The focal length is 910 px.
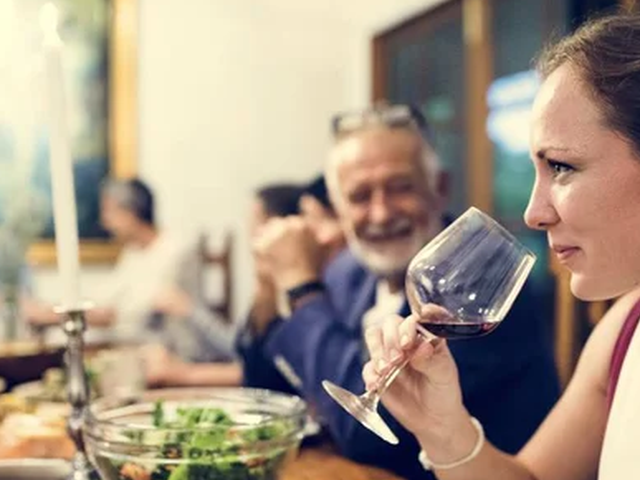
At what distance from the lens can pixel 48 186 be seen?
16.4ft

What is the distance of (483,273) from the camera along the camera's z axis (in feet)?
3.24

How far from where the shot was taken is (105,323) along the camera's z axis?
3.75 metres

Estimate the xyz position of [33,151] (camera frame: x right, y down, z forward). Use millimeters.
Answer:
(-1568, -485, 4975)

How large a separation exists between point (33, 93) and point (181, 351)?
228cm

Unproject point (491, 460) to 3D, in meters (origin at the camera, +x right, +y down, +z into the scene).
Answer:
(0.23, 0.30, 1.23)

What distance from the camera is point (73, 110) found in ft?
16.6

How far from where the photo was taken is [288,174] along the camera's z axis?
558 cm

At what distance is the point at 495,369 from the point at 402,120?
0.63 metres

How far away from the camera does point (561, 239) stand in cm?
106

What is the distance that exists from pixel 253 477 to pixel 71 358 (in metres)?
0.32

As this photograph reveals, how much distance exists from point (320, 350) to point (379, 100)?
4.02 metres

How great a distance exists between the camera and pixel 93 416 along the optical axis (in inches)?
46.7

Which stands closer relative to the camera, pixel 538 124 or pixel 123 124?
pixel 538 124

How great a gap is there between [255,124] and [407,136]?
11.9 feet

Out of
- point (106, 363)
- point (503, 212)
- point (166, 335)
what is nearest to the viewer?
point (106, 363)

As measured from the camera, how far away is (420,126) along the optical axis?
79.7 inches

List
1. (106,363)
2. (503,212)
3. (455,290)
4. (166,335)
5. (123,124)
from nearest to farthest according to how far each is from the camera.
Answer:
(455,290)
(106,363)
(166,335)
(503,212)
(123,124)

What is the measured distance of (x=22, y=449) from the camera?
132 centimetres

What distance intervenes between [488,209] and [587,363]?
3089 mm

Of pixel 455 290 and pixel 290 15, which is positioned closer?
pixel 455 290

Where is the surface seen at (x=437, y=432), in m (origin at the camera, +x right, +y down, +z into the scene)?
(0.16, 0.26, 1.21)

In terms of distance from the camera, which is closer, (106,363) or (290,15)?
(106,363)
